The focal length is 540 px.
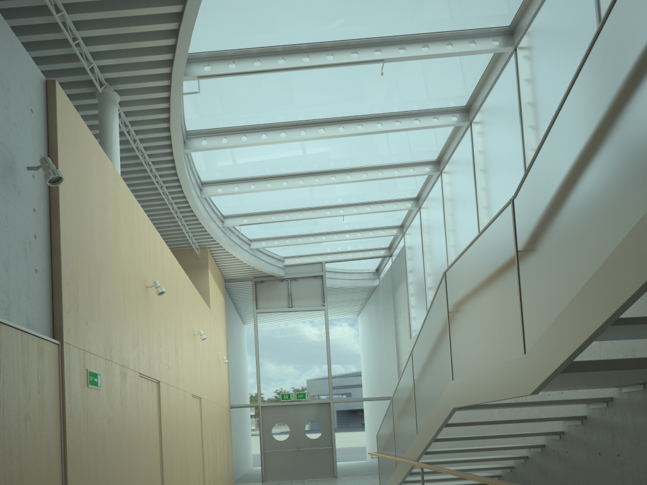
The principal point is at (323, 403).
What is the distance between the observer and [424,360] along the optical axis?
5837mm

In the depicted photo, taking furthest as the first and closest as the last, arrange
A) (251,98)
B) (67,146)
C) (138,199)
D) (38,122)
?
1. (138,199)
2. (251,98)
3. (67,146)
4. (38,122)

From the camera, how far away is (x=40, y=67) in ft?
18.4

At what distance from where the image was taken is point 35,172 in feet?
12.8

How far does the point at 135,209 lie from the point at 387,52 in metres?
3.67

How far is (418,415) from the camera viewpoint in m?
6.24

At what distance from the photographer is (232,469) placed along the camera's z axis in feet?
47.0

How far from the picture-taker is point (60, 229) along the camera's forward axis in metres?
4.11

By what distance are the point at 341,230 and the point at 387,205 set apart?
1849 millimetres

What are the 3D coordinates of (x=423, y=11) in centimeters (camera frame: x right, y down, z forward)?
(116, -453, 620)

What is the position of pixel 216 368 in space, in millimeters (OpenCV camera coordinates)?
(-2459, -795, 12326)

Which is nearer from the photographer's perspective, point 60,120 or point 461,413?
point 60,120

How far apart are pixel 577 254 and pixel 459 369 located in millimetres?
2030

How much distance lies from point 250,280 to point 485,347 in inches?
465

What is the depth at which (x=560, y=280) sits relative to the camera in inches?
112

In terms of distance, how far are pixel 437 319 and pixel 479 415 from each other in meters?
3.86

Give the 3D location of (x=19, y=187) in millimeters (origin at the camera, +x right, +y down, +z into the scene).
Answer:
(-2069, -1472, 3658)

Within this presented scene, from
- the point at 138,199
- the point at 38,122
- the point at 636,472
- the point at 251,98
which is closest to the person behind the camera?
the point at 38,122

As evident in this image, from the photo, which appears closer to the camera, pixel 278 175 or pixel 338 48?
pixel 338 48

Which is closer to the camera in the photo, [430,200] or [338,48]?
[338,48]

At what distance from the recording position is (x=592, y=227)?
8.30ft

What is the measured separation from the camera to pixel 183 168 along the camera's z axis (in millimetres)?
8089

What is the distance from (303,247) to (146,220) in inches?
317
